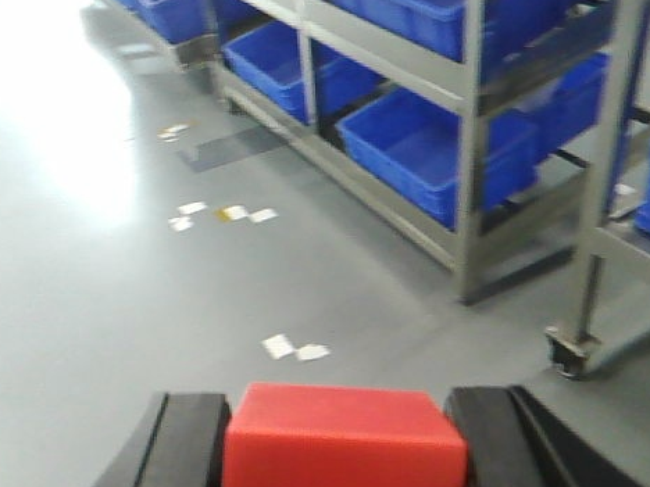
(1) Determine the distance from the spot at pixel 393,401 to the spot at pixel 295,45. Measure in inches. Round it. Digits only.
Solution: 92
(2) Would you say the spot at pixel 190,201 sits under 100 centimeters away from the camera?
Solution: No
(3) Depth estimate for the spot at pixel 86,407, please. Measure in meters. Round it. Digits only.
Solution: 1.43
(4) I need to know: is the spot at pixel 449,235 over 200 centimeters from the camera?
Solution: No
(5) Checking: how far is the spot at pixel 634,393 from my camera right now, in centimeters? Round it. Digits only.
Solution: 138
